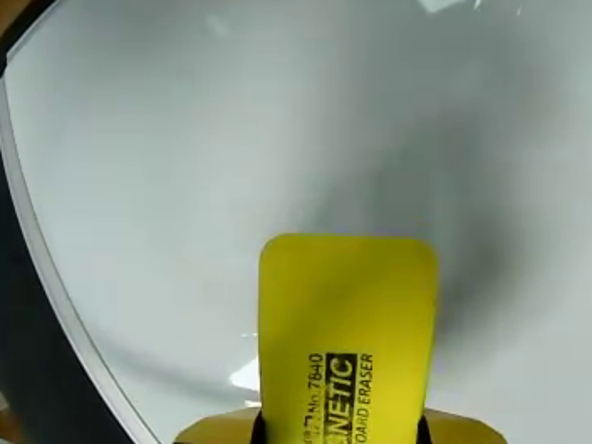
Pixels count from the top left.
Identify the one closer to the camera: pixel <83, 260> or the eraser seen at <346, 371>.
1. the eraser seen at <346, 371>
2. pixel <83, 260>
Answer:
1
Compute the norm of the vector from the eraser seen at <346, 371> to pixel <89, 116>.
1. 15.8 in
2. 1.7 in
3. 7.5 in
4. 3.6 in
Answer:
3
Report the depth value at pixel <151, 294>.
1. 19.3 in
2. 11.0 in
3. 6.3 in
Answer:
3
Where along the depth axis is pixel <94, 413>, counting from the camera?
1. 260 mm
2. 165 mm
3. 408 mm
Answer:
2
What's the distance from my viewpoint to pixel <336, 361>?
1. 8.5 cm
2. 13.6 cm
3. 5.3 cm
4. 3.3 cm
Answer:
1
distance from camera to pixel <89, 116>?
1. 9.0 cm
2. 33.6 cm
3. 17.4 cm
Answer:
3
